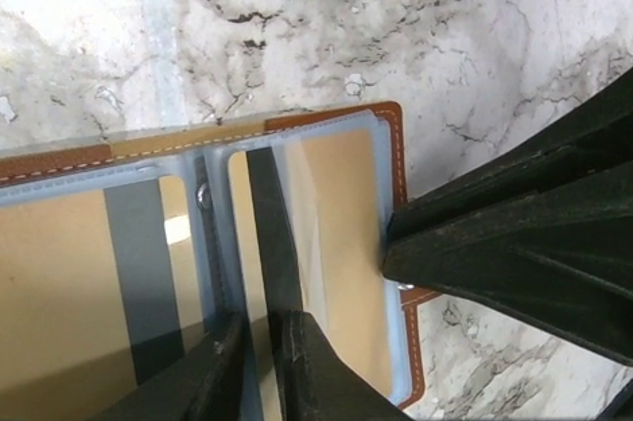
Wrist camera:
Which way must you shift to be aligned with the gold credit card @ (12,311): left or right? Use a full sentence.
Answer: With the gripper as reference, the gold credit card @ (12,311) sits to the left.
